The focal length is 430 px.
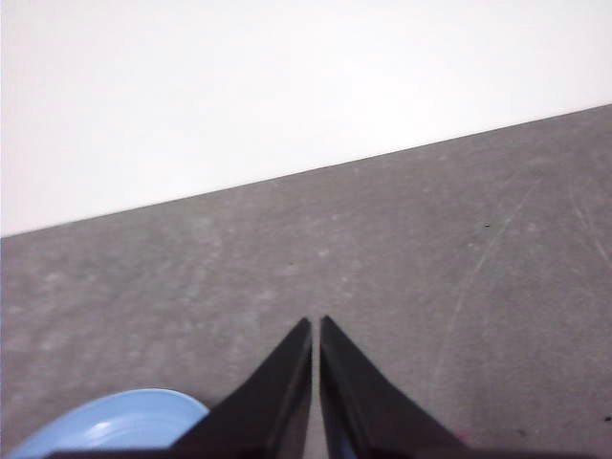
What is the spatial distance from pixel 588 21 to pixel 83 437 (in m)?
0.794

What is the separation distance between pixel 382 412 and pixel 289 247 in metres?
0.473

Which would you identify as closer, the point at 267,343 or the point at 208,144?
the point at 267,343

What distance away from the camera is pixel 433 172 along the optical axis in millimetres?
638

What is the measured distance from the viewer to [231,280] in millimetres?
510

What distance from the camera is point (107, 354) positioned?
1.463 ft

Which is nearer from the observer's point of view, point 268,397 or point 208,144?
point 268,397

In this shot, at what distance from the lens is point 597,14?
61.7 cm

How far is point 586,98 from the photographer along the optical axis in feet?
2.253

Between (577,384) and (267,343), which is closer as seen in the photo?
(577,384)

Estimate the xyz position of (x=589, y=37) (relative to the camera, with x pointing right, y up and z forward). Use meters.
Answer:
(0.406, 0.281, 0.634)

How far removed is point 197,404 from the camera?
323mm

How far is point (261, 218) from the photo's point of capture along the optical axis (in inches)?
25.11

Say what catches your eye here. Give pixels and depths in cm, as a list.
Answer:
- plate (116,425): 34.6 cm

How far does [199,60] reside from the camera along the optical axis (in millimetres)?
649

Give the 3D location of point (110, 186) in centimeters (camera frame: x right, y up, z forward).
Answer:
(-35.8, 7.3, 76.2)

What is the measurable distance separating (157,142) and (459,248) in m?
0.515

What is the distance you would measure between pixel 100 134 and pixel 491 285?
633 millimetres
